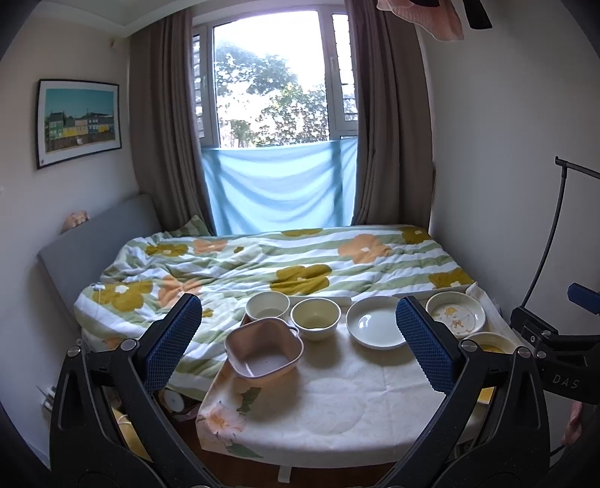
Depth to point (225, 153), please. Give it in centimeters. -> roughly 162 cm
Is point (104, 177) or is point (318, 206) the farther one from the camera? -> point (318, 206)
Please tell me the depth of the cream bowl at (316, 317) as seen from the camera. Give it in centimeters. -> roughly 54 cm
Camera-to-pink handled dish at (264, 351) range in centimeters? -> roughly 47 cm
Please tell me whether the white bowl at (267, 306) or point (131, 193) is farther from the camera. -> point (131, 193)
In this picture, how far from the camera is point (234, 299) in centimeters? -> roughly 94 cm
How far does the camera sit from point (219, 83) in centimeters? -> roughly 145 cm
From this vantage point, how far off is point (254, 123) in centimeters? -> roughly 158 cm
